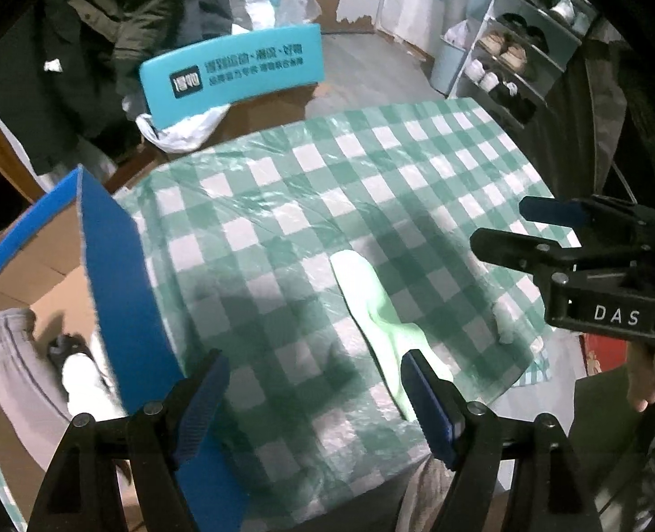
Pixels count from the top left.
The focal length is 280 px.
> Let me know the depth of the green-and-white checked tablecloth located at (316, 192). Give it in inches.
around 11.9 inches
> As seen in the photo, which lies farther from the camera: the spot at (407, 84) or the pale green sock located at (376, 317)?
the spot at (407, 84)
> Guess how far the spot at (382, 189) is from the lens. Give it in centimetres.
around 32.1 centimetres
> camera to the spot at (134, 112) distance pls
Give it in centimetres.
around 40.5 centimetres
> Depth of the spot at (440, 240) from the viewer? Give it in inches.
around 12.2 inches
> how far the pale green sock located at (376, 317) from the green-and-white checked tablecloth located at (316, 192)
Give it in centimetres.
around 15.3 centimetres
